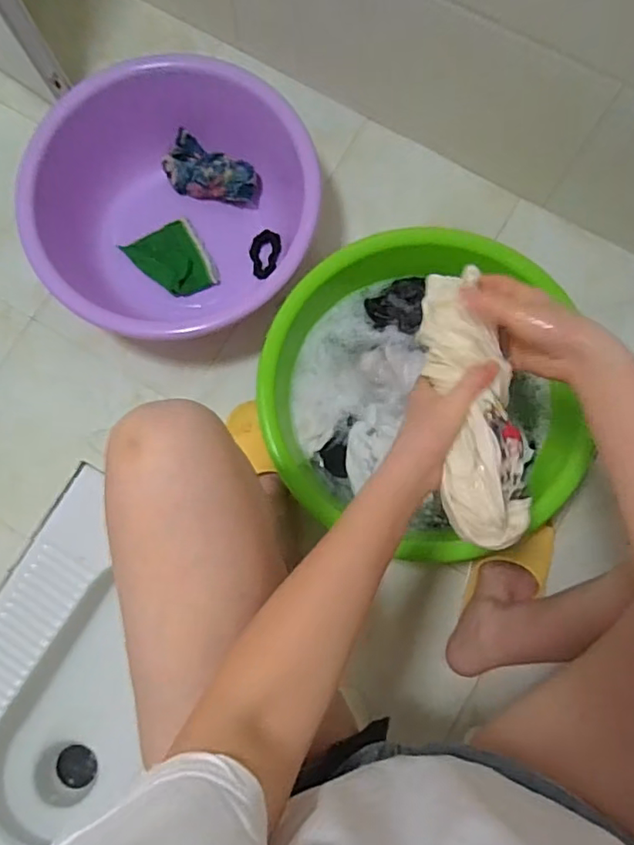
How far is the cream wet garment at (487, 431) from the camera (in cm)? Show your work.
Edge pixels: (465, 267), (505, 549)
Actual span ≈ 25.2 cm
Span in pixels = √((505 - 465)² + (549 - 267)²) = 285 px
Focal length ≈ 570 px
Depth = focal length · actual span / span in pixels = 570 · 25.2 / 285 = 50.4 cm
